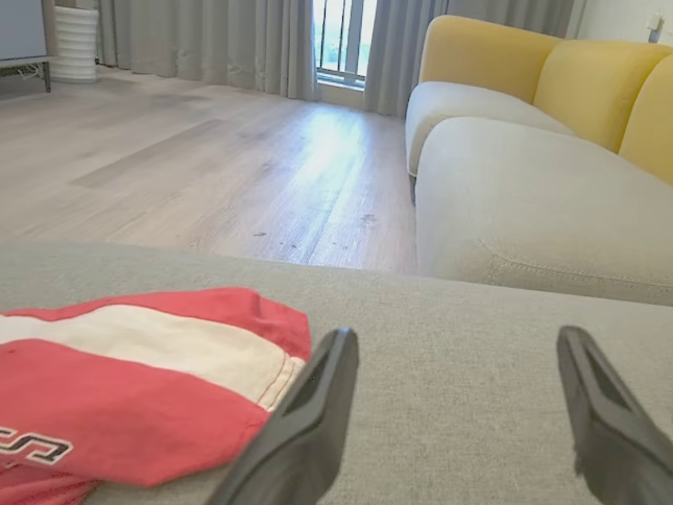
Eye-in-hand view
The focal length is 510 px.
the spot at (470, 144) z-depth: 1.12 m
nearer to lens (the spot at (118, 73) / the spot at (446, 86)): The spot at (446, 86)
the spot at (240, 351) compared to the spot at (31, 27), nearer: The spot at (240, 351)
camera depth of the spot at (415, 10): 3.43 m
direct distance the spot at (31, 27)–the spot at (182, 238): 1.83 m
the spot at (182, 238) distance from lens: 1.38 m
range the spot at (415, 10) to the spot at (446, 86): 1.37 m
